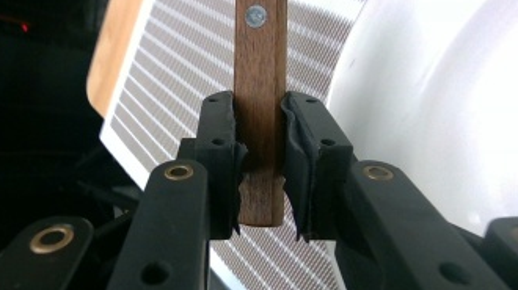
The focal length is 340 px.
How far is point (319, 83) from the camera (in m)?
0.170
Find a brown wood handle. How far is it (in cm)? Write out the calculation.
Pixel: (261, 47)
Endpoints: (234, 86), (284, 86)
Size in pixels = 284 - 234 = 50 px
Physical size ≈ 1.6 cm
Distance = focal length * physical size / size in pixels = 340 * 1.6 / 50 = 10.9 cm
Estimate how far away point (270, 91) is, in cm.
10.8
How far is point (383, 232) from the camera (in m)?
0.060
